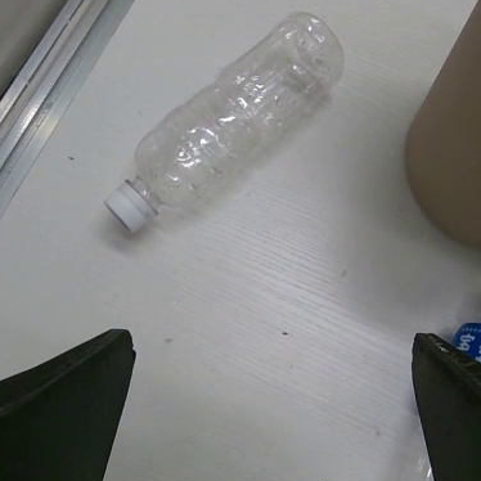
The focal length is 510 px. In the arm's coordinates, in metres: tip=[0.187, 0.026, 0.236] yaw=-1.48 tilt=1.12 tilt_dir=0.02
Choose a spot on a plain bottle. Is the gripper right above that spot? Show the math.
Plain bottle: at (203, 140)
Going straight down, the gripper lands at: (236, 378)
Offset right in the image: about -0.030 m
Offset up in the image: about 0.162 m
Image right, in the arm's axes = (cos(yaw), sin(yaw)) = (cos(-1.48), sin(-1.48)) = (0.091, -0.996)
Image up, in the arm's axes = (-sin(yaw), cos(yaw)) = (0.996, 0.091)
Move = offset right * image right + offset up * image up = -0.030 * (0.091, -0.996) + 0.162 * (0.996, 0.091) = (0.159, 0.045) m
Goal = tip + move = (0.187, 0.026) + (0.159, 0.045) = (0.346, 0.071) m
Distance to move = sqrt(0.159^2 + 0.045^2) = 0.165 m
Lined up (within 0.02 m)? 0.165 >= 0.02, so no
